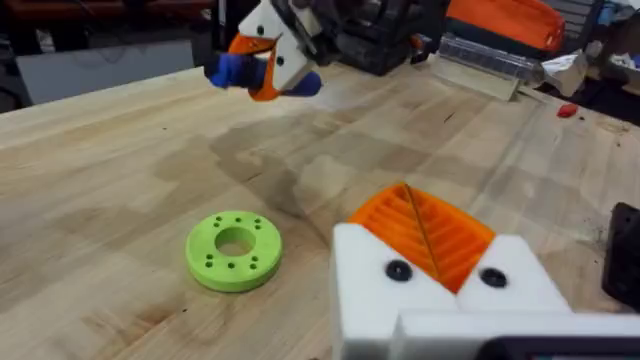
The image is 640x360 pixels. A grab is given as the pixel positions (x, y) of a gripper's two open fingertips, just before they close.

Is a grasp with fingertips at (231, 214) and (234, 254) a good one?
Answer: Yes

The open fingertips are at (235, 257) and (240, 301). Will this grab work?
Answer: Yes

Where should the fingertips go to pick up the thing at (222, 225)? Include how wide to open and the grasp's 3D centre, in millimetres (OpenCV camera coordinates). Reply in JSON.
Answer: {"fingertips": [[235, 253], [290, 251]], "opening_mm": 53, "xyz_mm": [-52, 67, 355]}

